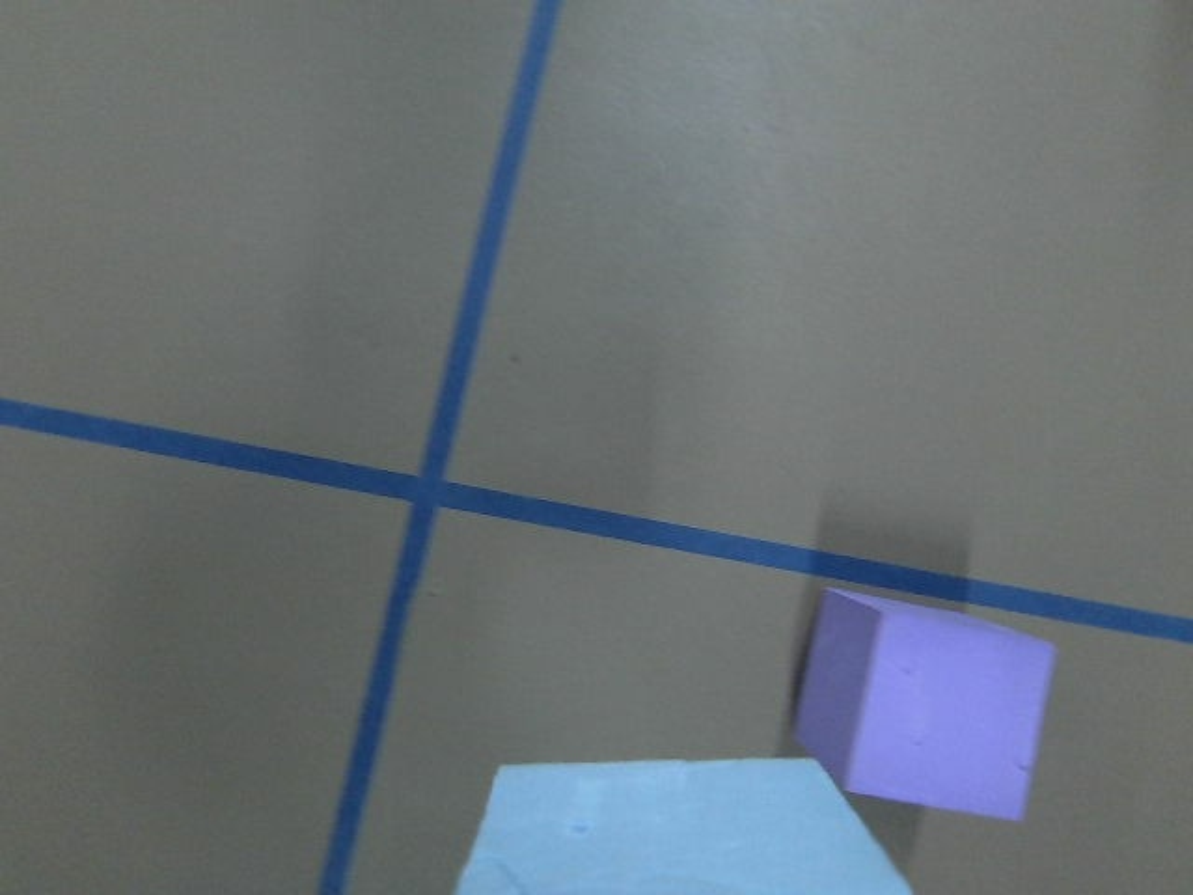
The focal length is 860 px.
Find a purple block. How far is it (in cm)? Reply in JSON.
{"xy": [921, 700], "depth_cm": 28.0}
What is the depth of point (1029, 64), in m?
0.35
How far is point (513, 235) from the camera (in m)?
0.34
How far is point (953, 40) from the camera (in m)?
0.35
